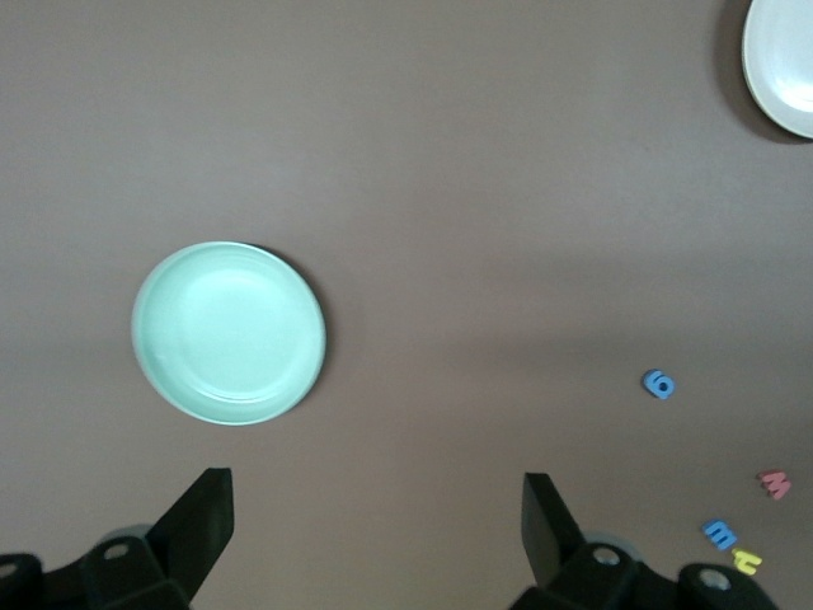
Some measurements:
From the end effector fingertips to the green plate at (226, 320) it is 42 centimetres.
